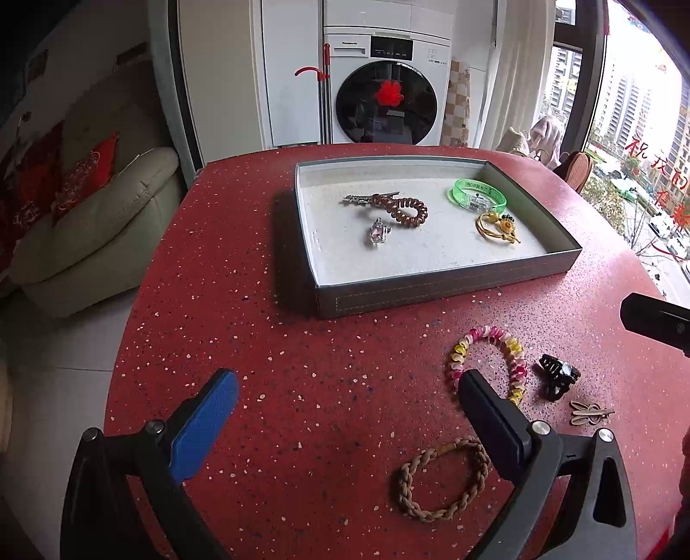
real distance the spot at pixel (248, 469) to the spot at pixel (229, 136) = 1.03 m
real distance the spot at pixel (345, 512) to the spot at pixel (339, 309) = 0.14 m
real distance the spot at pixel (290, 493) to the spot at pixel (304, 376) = 0.08 m
